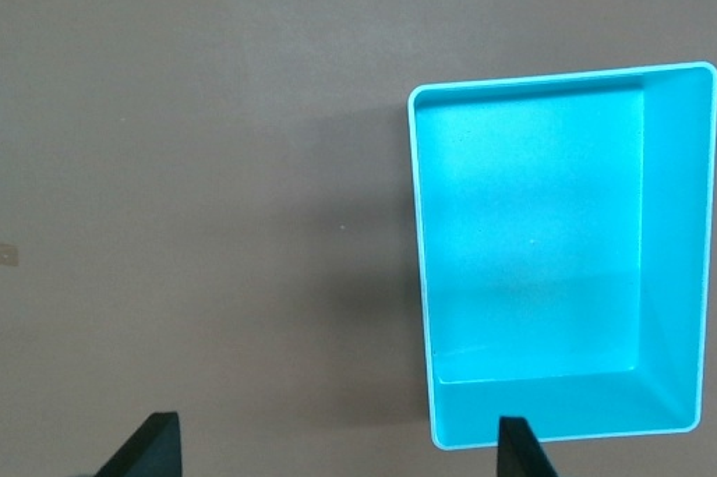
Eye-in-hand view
What's the range from the camera to the teal bin at (670, 244)? (Unit: cm) No need to be exact.
49 centimeters
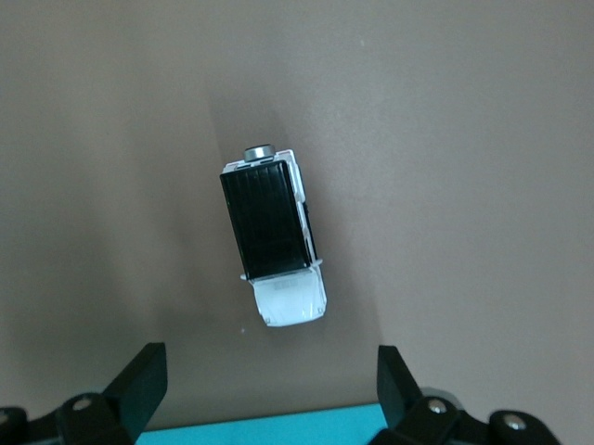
What's the range from the camera to the jeep at (272, 239)? (Unit: cm) No need to be exact.
23 centimeters
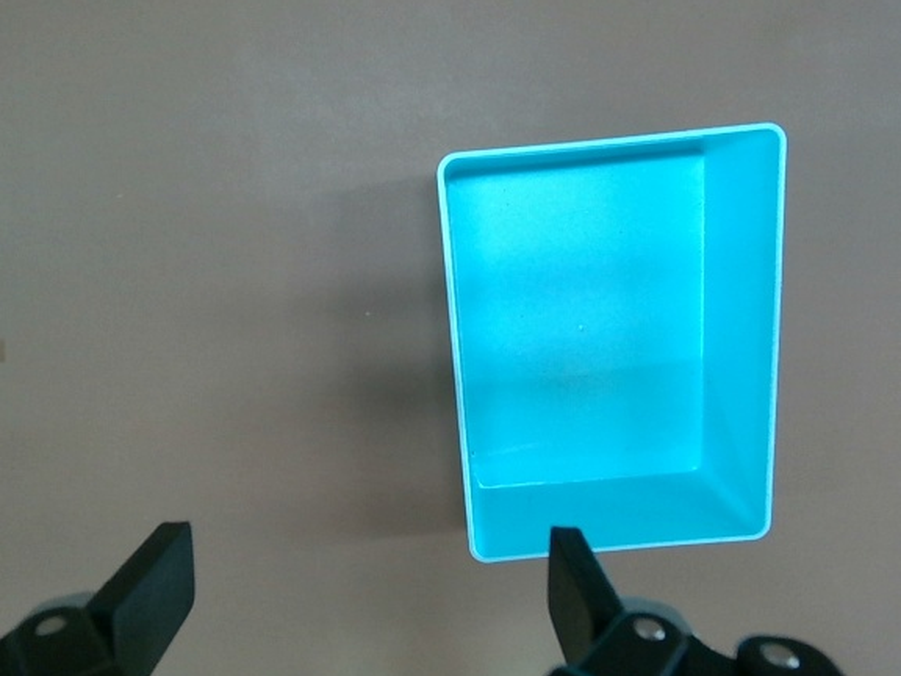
What's the range from the camera to the bin at (742, 334)? (Unit: cm) No need to be exact.
48 centimeters
